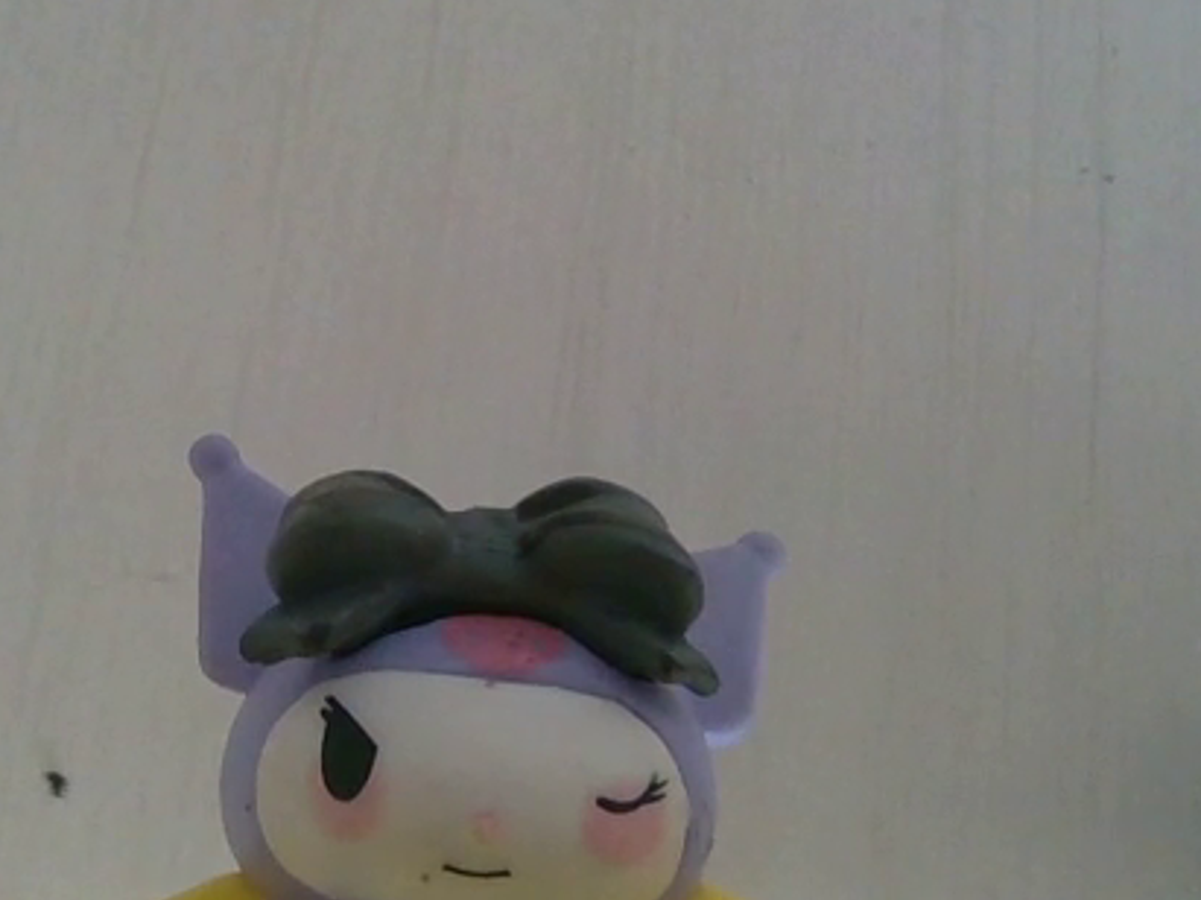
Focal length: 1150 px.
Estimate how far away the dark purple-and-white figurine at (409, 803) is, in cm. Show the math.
Real size ~ 3.4 cm
Edges: (223, 783), (711, 836)
Apparent size = sqrt((711 - 223)**2 + (836 - 783)**2) = 491 px
Distance from the camera = focal length * real size / apparent size = 1150 * 3.4 / 491 = 8.0 cm
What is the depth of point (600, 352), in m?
0.142
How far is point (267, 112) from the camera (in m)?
0.147
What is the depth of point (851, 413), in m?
0.140
